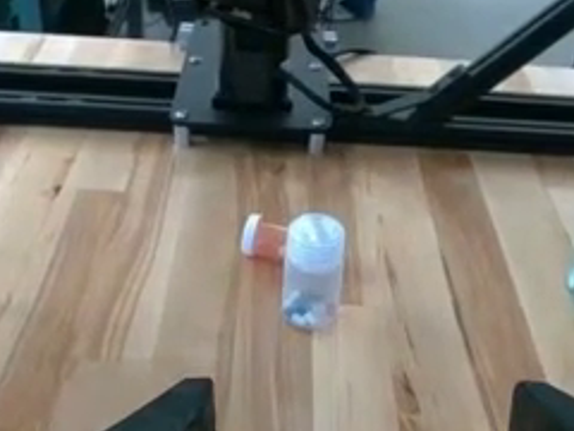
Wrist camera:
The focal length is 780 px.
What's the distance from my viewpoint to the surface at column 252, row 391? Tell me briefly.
Depth: 40.1 centimeters.
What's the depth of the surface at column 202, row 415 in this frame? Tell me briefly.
9.1 centimeters, roughly.
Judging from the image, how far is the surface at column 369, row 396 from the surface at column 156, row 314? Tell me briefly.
Roughly 13.2 centimeters in a straight line.
